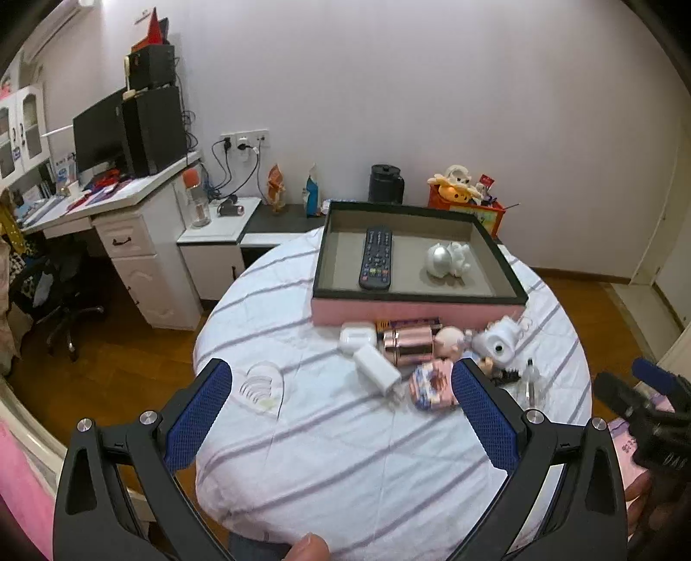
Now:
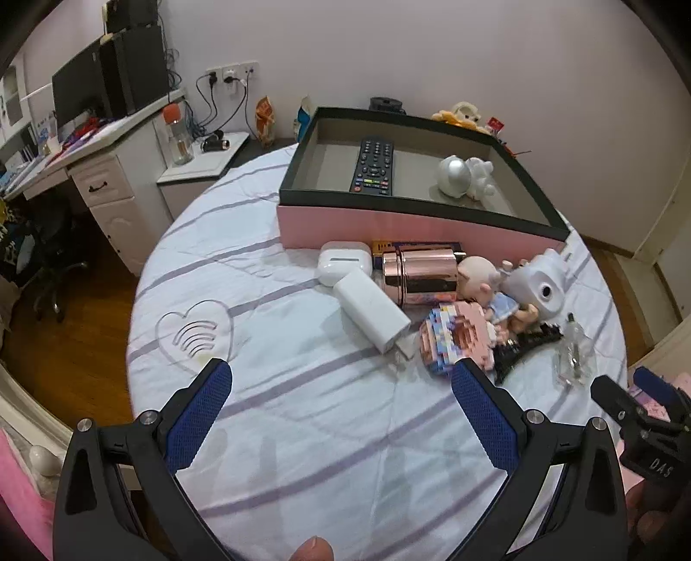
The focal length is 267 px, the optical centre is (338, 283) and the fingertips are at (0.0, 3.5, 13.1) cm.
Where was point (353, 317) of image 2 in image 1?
[365, 373]
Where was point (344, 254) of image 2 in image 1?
[357, 331]
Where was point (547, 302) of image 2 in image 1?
[500, 356]
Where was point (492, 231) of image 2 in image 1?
[464, 307]
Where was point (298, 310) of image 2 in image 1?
[328, 370]
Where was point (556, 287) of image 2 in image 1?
[506, 345]
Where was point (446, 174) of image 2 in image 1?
[432, 260]
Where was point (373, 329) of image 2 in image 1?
[378, 380]
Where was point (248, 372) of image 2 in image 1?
[297, 410]
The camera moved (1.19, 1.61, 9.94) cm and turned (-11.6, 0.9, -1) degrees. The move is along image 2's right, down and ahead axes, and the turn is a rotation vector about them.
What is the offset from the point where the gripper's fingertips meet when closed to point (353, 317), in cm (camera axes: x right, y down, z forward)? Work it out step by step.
Match in image 1: (365, 373)
Lens distortion: small
With the camera's turn undone = (365, 373) rotated by (11.6, -0.9, 1) degrees = (359, 316)
Parallax in x = 359 - 353 = 6 px, too small to triangulate
Depth by eye ≈ 17.0 cm
Right of the camera = (x - centre x) · depth / focal length = (353 - 338) · 17.0 / 267 = 1.0 cm
Down from the camera = (y - centre y) · depth / focal length = (317 - 283) · 17.0 / 267 = 2.2 cm
From the fingertips = (right, down, depth) - fingertips = (1.0, 2.2, 17.0) - (0.0, 3.5, 13.1) = (1.0, -1.3, 3.9) cm
Between the fingers? no
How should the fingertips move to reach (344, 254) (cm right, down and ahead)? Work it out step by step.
Match in image 1: (357, 331)
Lens distortion: small
With the camera's turn undone = (357, 331) rotated by (11.6, -0.9, 1) degrees = (352, 277)
Parallax in y = 277 - 254 = 23 px
Pixels from centre = 277 - 283 = -6 px
Depth = (focal length · move down - pixels from centre · move ahead) / parallax = (267 · 1.61 - (-6) · 9.94) / 23 = (429.87 - (-59.64)) / 23 = 489.51 / 23 = 21.3 cm
Right of the camera = (x - centre x) · depth / focal length = (344 - 338) · 21.3 / 267 = 0.5 cm
Down from the camera = (y - centre y) · depth / focal length = (254 - 283) · 21.3 / 267 = -2.3 cm
From the fingertips = (right, down, depth) - fingertips = (0.5, -2.3, 21.3) - (0.0, 3.5, 13.1) = (0.5, -5.8, 8.2) cm
Between the fingers? no
